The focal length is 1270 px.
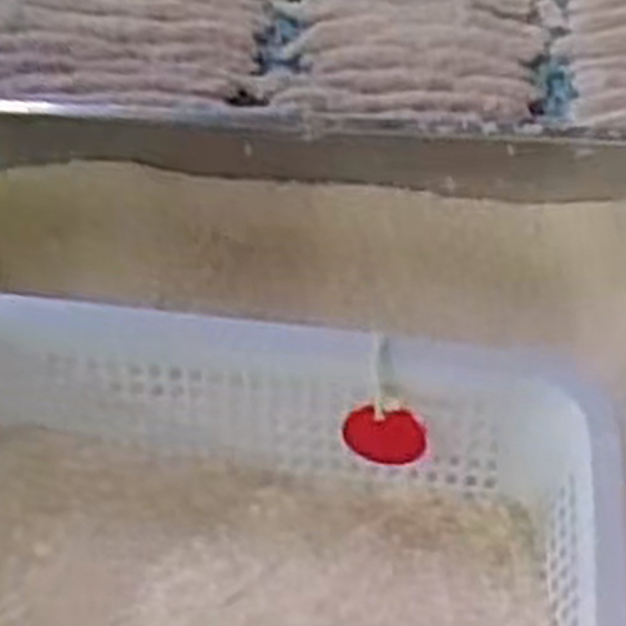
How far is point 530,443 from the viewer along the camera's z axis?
496 millimetres

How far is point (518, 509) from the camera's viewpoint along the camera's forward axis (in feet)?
1.709

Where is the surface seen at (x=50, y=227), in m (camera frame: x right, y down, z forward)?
(-0.127, -0.042, 0.635)

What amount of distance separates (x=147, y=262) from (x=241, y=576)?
18.5 centimetres

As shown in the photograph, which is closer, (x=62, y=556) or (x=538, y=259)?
(x=62, y=556)

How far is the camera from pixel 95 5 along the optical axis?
0.745 m

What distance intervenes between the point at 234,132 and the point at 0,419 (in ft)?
0.559

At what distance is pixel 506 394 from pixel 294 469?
10.1 cm

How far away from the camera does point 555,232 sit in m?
0.604

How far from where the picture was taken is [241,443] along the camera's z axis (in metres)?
0.526

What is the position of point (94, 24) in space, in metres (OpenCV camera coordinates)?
(-0.124, -0.165, 0.734)

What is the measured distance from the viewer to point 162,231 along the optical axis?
0.619 meters

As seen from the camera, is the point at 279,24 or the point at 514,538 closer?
the point at 514,538

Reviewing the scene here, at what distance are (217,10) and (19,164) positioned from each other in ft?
0.519

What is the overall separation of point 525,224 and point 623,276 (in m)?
0.054

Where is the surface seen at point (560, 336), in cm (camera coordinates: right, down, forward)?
(11.5, 1.1, 58.8)

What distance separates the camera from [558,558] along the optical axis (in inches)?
18.69

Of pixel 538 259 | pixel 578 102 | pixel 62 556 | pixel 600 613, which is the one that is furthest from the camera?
pixel 578 102

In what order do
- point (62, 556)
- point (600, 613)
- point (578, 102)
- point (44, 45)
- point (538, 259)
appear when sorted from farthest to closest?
point (44, 45) > point (578, 102) > point (538, 259) > point (62, 556) > point (600, 613)

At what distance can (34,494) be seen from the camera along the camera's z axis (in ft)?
1.686

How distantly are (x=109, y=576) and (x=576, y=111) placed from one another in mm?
341

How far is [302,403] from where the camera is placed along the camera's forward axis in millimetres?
505

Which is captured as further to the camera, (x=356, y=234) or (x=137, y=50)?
(x=137, y=50)
